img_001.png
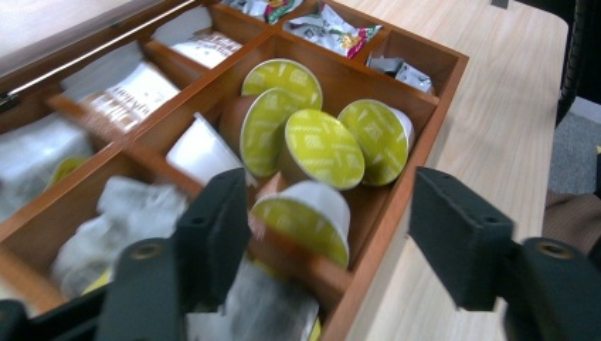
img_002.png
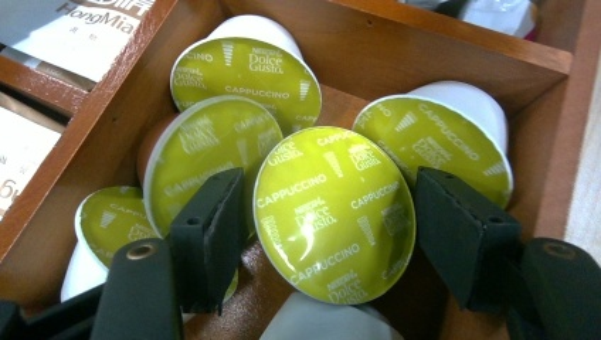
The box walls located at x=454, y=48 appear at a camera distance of 9.5 centimetres.
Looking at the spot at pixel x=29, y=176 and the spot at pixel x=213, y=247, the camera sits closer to the spot at pixel x=213, y=247.
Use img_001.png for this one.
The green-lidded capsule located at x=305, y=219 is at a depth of 13.7 centimetres.
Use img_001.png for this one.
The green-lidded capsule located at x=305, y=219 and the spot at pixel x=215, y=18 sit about 17.7 centimetres from each other.
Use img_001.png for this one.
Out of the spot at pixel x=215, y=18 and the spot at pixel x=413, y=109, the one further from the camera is the spot at pixel x=215, y=18.
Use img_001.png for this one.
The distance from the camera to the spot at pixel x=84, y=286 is 12.6 centimetres.
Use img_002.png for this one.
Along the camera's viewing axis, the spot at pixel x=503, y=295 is 6.3 centimetres out.
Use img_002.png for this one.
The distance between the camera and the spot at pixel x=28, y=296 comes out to 8.7 centimetres.
